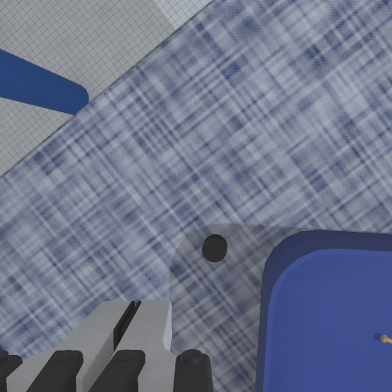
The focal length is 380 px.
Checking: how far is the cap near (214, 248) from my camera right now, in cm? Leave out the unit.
24.7
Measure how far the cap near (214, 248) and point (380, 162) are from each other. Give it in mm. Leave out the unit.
124
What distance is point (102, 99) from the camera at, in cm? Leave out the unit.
25.7
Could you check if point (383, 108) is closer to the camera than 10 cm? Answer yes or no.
No.
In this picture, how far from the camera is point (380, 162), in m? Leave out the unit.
0.241
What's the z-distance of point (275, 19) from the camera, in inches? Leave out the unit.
9.4
